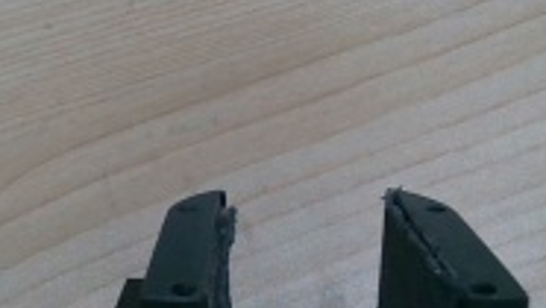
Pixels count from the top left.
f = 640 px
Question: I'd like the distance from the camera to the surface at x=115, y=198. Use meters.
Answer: I'd estimate 0.149 meters.

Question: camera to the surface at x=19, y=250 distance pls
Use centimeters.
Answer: Roughly 14.3 centimeters from the viewpoint.

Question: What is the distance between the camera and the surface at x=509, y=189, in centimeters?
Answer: Close to 14.7 centimeters.

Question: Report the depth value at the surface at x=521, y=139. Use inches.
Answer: I'd estimate 6.0 inches.

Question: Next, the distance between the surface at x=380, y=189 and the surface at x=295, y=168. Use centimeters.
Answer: ~2.0 centimeters

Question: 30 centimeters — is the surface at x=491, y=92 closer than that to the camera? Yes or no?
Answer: Yes.

